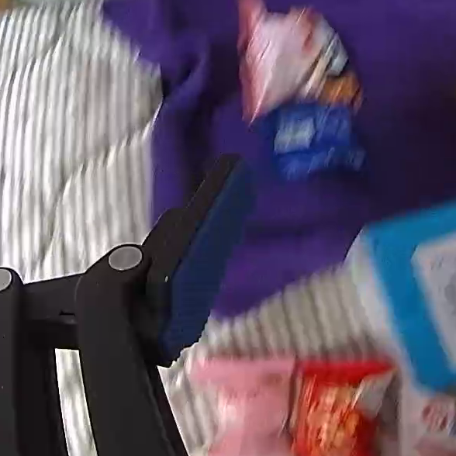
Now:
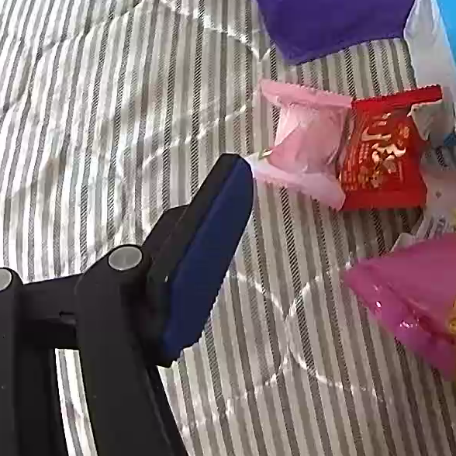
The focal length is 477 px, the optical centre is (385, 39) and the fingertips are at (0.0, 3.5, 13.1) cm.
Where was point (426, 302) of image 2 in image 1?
out of view
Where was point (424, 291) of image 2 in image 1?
out of view
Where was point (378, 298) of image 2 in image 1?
out of view
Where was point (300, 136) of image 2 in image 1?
[243, 422]
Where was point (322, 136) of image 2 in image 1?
[267, 410]
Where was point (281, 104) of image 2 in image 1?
[217, 388]
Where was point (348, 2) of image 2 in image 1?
[276, 237]
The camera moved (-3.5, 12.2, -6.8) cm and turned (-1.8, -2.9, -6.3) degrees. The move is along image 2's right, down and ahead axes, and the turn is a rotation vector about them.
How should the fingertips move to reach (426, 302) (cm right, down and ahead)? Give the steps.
Same point in image 1: out of view, so can't triangulate
Depth by eye ~ 19.1 cm
Right of the camera ~ 1.9 cm
Down from the camera ~ 11.9 cm
Offset = (right, down, depth) - fingertips = (1.9, 11.9, 19.1) - (0.0, 3.5, 13.1) = (1.9, 8.4, 6.0) cm
Between the fingers? no
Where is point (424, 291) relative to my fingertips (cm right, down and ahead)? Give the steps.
Same point in image 1: out of view, so can't triangulate
Depth by eye ~ 19.4 cm
Right of the camera ~ 1.8 cm
Down from the camera ~ 11.4 cm
Offset = (right, down, depth) - fingertips = (1.8, 11.4, 19.4) - (0.0, 3.5, 13.1) = (1.8, 7.9, 6.3) cm
Between the fingers? no
